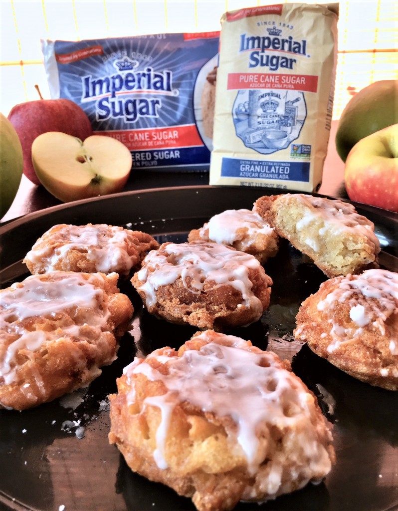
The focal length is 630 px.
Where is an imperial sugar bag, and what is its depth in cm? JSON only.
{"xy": [274, 97], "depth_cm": 48.8}
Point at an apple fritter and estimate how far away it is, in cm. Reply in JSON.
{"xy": [203, 285], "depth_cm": 35.7}
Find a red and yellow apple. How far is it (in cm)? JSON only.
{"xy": [81, 165], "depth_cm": 51.8}
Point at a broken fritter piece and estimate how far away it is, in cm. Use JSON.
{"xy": [323, 231], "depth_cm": 39.5}
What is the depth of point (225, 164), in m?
0.504
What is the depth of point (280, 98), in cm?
48.6
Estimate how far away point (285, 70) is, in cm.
48.3
